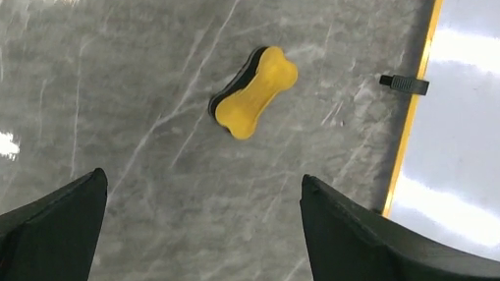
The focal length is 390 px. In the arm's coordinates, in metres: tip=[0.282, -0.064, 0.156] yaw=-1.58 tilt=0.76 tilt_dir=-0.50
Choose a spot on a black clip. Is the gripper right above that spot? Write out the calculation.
Black clip: at (406, 84)
Going straight down, the gripper lands at: (129, 119)
Gap right in the image ≈ 0.238 m
Gap up in the image ≈ 0.022 m
Image right, in the arm's axes = (cos(yaw), sin(yaw)) = (cos(-1.58), sin(-1.58)) = (-0.009, -1.000)
Image up, in the arm's axes = (-sin(yaw), cos(yaw)) = (1.000, -0.009)
Move = gap right × image right + gap up × image up = 0.238 × (-0.009, -1.000) + 0.022 × (1.000, -0.009) = (0.020, -0.238) m
Target = tip + move = (0.282, -0.064) + (0.020, -0.238) = (0.302, -0.302) m
Distance to move = √(0.020² + (-0.238)²) = 0.239 m
Lined up (within 0.02 m)? 0.239 ≥ 0.02, so no
